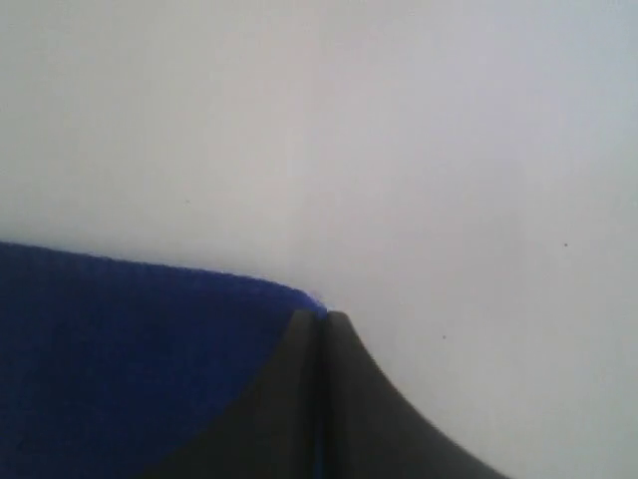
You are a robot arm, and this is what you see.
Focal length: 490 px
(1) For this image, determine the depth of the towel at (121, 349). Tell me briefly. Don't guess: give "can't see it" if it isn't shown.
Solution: Measured from the camera, the towel at (121, 349) is 0.130 m away.
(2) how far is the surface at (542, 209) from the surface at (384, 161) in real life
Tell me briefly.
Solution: Measured point to point, the surface at (384, 161) and the surface at (542, 209) are 0.076 m apart.
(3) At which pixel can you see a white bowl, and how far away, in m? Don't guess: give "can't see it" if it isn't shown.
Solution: can't see it
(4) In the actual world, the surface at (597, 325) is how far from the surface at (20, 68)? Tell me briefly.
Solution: The Euclidean distance from the surface at (597, 325) to the surface at (20, 68) measures 0.224 m.
